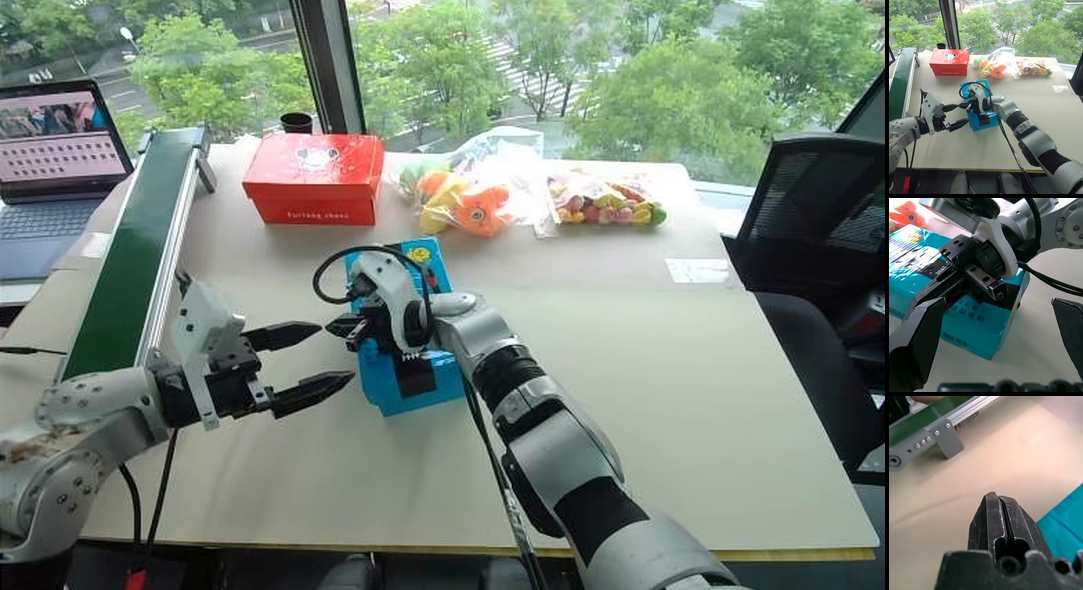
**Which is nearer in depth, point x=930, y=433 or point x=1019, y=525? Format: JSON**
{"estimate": "point x=1019, y=525"}

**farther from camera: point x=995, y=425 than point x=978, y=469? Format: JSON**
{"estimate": true}

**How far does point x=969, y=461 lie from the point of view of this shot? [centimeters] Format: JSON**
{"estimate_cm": 27.2}

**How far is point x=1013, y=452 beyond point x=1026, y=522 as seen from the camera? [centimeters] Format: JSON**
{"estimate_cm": 18.3}

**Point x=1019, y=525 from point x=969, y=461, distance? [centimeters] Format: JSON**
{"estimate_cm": 21.8}

